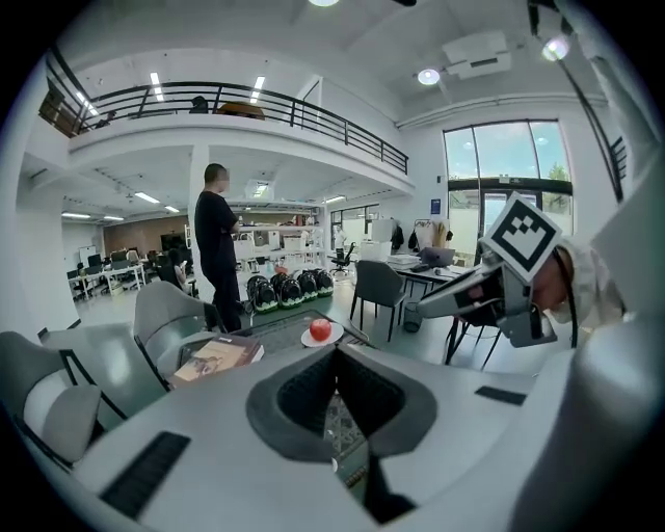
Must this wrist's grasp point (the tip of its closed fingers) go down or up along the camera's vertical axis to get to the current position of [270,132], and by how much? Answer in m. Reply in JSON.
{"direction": "up", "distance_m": 2.074}

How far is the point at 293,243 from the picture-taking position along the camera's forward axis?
8.650ft

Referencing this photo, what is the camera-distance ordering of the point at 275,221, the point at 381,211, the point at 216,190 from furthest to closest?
the point at 275,221 → the point at 381,211 → the point at 216,190

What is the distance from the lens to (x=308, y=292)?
234.0 cm

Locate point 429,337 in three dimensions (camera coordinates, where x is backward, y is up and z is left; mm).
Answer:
(-1464, -788, -1076)

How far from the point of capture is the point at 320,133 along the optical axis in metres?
2.621

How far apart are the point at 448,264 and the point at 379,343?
3.480 feet

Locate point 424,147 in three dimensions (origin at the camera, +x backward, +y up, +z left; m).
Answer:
(-3.746, 3.651, -2.882)

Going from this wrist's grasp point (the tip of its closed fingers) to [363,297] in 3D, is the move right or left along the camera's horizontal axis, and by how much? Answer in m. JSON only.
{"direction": "right", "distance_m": 0.305}

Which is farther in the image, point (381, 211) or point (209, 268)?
point (381, 211)

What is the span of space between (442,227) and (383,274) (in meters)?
3.751

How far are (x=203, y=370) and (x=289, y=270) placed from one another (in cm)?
247.1

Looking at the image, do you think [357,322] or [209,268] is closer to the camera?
[209,268]

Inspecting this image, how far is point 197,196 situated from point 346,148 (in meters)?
2.710

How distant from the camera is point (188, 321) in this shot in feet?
5.198

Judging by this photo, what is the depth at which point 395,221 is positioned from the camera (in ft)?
15.652

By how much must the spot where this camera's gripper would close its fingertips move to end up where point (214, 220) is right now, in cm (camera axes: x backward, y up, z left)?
(-88.7, 38.6, 87.7)

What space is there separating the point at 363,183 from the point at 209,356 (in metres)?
4.843

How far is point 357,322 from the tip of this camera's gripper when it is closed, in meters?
1.895

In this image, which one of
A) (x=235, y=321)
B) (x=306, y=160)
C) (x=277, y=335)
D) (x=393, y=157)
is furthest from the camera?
(x=393, y=157)

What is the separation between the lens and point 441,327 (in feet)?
5.235

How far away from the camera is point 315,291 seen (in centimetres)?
242.5

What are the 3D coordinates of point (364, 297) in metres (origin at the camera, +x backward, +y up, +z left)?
(-1.488, -0.316, -0.322)

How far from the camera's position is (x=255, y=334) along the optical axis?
0.580 m

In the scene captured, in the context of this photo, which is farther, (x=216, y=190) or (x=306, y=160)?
(x=306, y=160)

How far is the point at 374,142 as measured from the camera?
10.906 feet

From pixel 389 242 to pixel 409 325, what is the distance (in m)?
0.980
